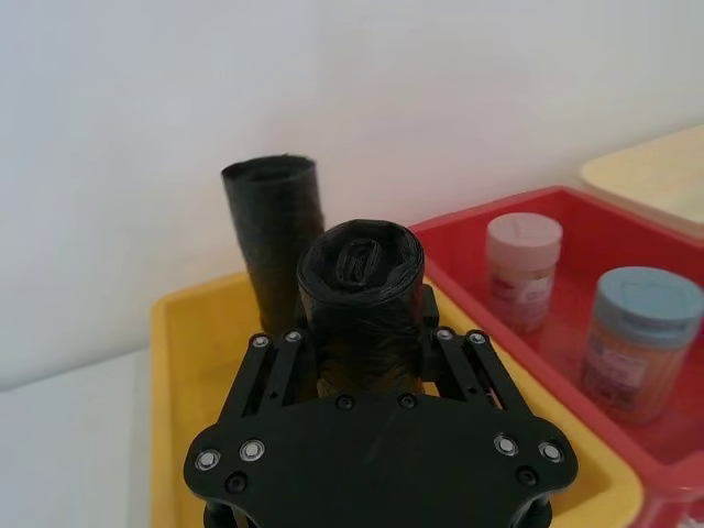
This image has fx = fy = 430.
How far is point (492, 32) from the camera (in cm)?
35.5
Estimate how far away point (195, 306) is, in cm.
31.9
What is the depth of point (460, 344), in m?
0.156
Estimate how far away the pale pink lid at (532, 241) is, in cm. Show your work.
True size ≈ 4.7 cm
Opposite edges: (488, 238), (560, 244)
Size in the image = √((560 − 488)² + (244 − 238)²) = 72 px
Depth = focal length × true size ÷ size in the image = 430 × 4.7 ÷ 72 = 28.1 cm
